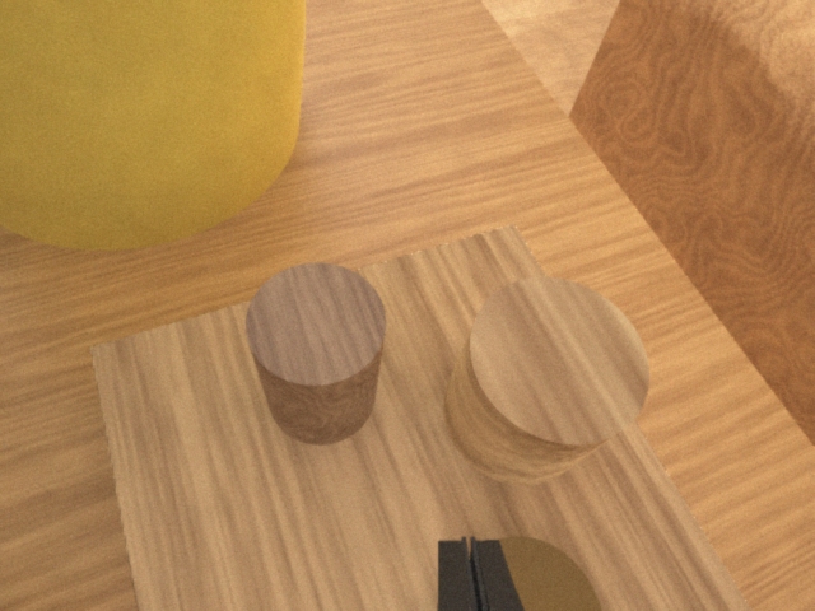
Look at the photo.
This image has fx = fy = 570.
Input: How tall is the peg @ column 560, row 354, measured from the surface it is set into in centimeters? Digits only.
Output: 4.6
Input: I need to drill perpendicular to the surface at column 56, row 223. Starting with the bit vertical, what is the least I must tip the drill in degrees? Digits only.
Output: 84
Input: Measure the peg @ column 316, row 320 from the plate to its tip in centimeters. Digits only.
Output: 5.2
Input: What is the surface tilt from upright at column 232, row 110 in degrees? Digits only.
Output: 4
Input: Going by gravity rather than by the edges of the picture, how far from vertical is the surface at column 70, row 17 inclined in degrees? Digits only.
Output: 1
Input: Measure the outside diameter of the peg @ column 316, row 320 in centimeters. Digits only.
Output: 3.6
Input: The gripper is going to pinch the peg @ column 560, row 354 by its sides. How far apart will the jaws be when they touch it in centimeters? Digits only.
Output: 5.0
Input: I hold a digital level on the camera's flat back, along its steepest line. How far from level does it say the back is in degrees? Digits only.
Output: 30
